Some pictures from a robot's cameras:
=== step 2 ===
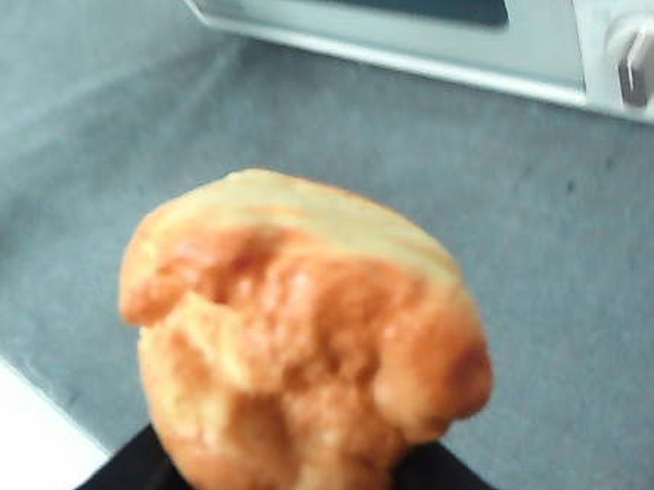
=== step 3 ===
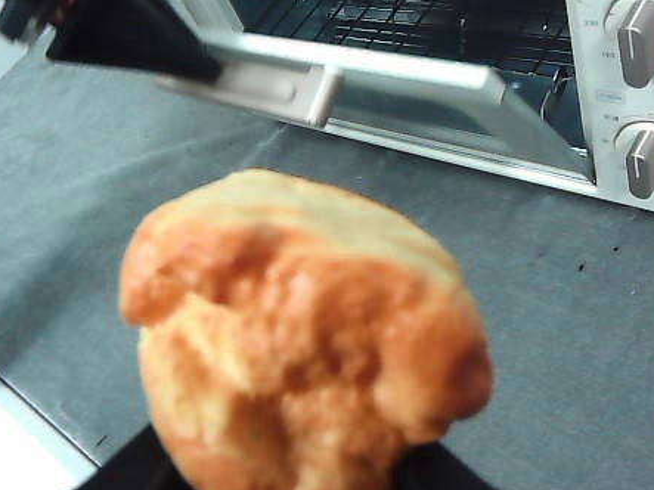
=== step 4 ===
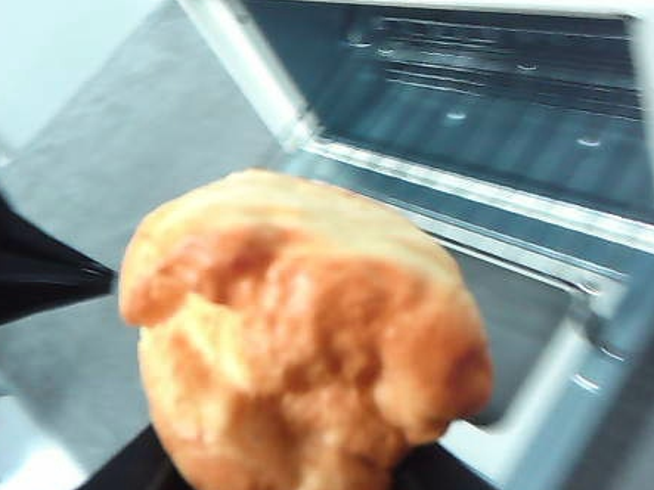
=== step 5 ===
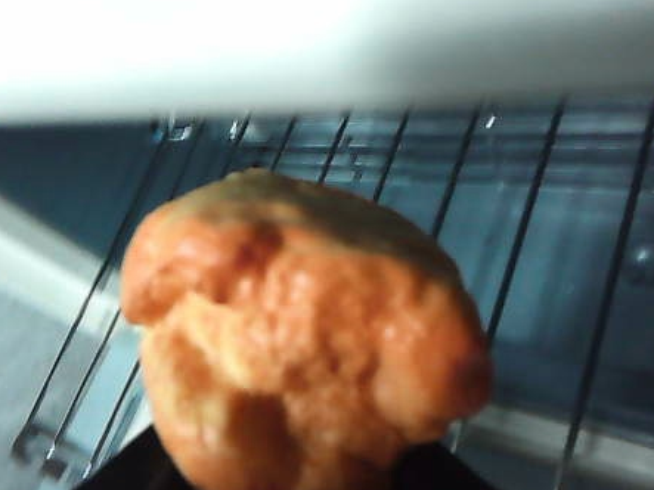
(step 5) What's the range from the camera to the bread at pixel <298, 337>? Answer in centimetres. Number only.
7.8
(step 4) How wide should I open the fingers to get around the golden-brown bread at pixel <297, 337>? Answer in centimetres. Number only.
4.7
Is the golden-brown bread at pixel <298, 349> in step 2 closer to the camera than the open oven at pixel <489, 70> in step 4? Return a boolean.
true
